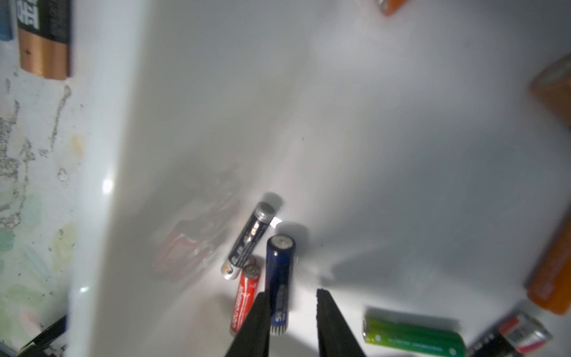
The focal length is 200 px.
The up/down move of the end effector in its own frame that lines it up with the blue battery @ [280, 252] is 0.8 inches up.
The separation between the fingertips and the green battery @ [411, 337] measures 2.4 inches.
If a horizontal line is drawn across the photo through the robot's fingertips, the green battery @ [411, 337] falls below it.
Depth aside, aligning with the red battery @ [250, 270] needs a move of 0.8 inches left and 0.2 inches up.
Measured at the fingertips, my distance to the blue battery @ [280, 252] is 0.9 inches.
